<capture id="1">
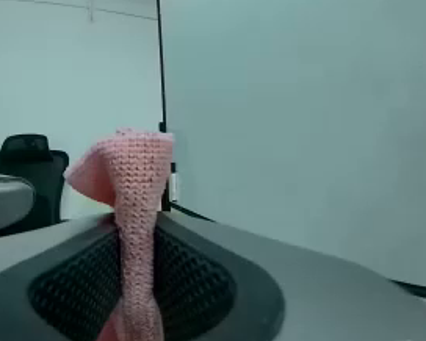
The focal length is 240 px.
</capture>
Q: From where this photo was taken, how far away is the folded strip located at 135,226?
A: About 0.088m from the camera.
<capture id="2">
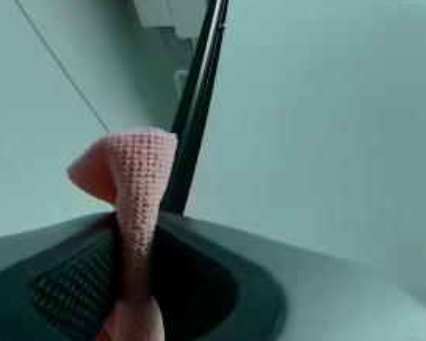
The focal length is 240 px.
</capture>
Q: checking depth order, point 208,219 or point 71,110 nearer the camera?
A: Point 208,219 is nearer the lens.
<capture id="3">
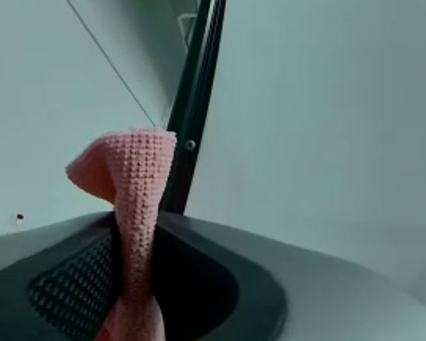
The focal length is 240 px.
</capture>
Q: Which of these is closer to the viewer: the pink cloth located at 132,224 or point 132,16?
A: The pink cloth located at 132,224, it seems.
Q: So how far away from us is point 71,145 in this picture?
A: 1.292m or so.
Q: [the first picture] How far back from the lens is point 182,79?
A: 0.775m.
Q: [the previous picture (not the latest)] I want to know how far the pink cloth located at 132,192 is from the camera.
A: Around 0.089m.
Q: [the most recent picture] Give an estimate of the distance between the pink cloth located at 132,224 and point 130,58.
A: Just about 2.021m.
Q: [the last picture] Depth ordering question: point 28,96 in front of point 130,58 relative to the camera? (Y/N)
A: Y.
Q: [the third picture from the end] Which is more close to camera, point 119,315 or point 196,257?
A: Looks like point 196,257.
